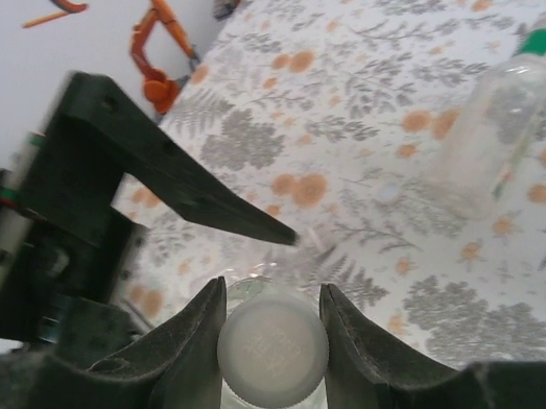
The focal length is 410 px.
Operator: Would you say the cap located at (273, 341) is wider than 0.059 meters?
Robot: No.
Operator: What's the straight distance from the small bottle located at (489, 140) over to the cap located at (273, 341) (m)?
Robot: I'd say 0.318 meters.
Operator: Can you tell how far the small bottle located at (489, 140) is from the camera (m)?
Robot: The small bottle located at (489, 140) sits about 0.351 meters away.
